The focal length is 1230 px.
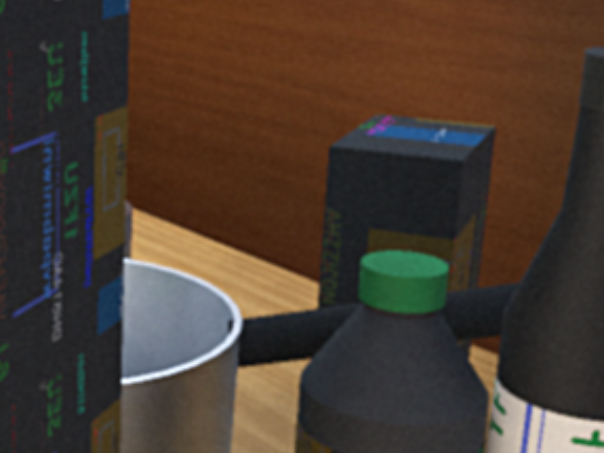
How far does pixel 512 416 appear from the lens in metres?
0.444

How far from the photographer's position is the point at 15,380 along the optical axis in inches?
14.11

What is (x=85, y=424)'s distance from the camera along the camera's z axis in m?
0.411

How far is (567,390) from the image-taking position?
42.8cm

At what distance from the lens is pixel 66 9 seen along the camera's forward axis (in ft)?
1.172

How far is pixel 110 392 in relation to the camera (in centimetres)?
42.7
